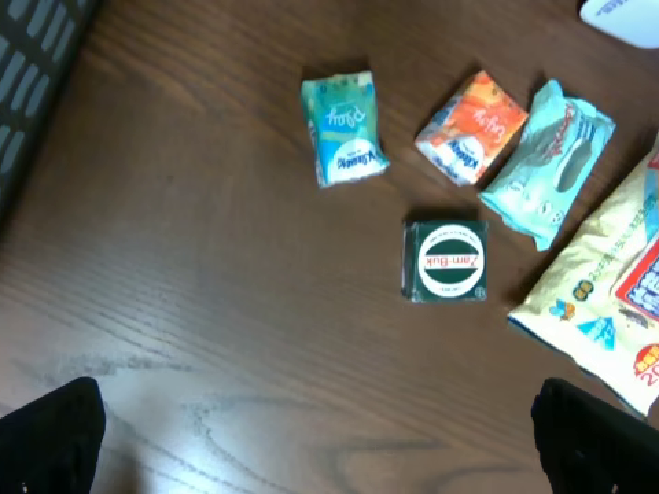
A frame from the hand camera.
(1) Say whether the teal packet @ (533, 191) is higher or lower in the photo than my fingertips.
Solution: higher
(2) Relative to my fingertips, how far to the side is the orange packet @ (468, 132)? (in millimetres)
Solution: 114 mm right
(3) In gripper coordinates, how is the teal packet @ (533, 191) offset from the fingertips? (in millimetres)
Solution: 167 mm right, 38 mm down and 254 mm forward
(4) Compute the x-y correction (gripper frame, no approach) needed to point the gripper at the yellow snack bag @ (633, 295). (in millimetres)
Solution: 248 mm right and 113 mm down
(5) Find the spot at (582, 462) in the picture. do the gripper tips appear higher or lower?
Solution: higher
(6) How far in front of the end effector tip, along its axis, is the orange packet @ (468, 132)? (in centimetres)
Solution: roughly 26.5 cm
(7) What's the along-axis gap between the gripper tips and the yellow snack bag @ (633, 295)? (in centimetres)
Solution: roughly 22.3 cm
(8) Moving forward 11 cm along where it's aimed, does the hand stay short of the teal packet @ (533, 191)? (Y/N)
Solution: Y
